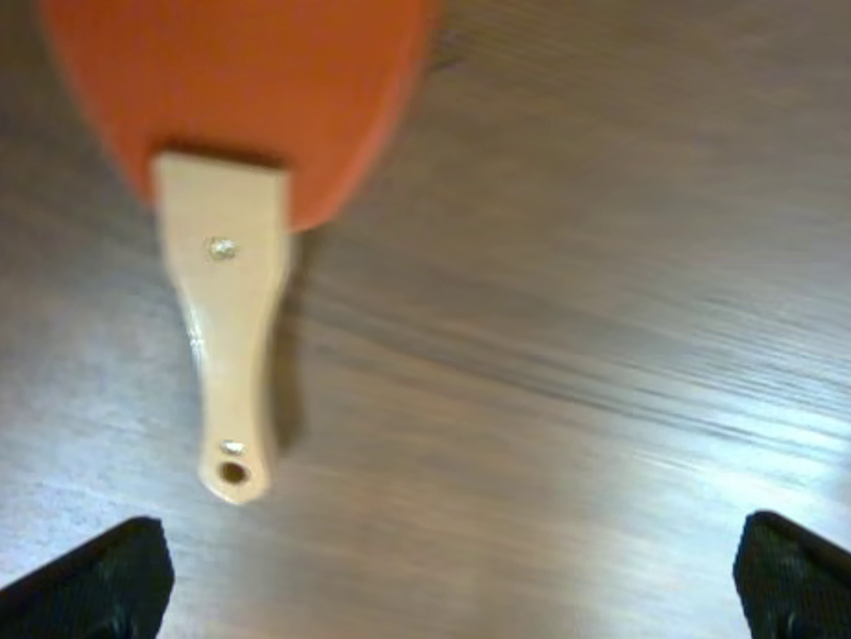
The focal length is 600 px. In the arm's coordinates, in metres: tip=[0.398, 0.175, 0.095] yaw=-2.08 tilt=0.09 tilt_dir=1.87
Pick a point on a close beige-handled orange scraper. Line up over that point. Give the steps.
Close beige-handled orange scraper: pixel (240, 93)
Going straight down, the gripper lands at: (477, 274)
Offset right in the image ≈ -0.060 m
Offset up in the image ≈ 0.054 m
Image right, in the arm's axes = (cos(yaw), sin(yaw)) = (cos(-2.08), sin(-2.08)) = (-0.487, -0.873)
Image up, in the arm's axes = (-sin(yaw), cos(yaw)) = (0.873, -0.487)
Move = offset right × image right + offset up × image up = -0.060 × (-0.487, -0.873) + 0.054 × (0.873, -0.487) = (0.076, 0.026) m
New position = tip + move = (0.398, 0.175) + (0.076, 0.026) = (0.474, 0.201) m
Distance to move = √(0.076² + 0.026²) = 0.080 m
Lined up already (within 0.02 m)? 0.080 ≥ 0.02, so no
